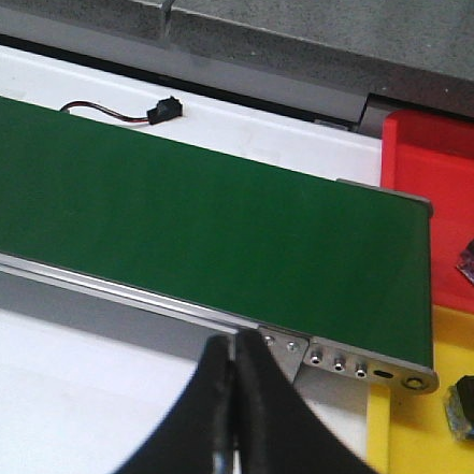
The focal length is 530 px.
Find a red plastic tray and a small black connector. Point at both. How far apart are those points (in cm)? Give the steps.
Red plastic tray: at (468, 167), depth ≈ 56.9 cm
Small black connector: at (167, 109), depth ≈ 56.2 cm
Difference across the image ≈ 32.7 cm
Depth difference = 56.9 - 56.2 = 0.7 cm
Total distance = sqrt(difference across the image^2 + depth difference^2) = sqrt(32.7^2 + 0.7^2) = 32.7 cm
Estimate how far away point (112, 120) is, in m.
0.550
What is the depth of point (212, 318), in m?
0.335
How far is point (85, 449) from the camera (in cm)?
33.6
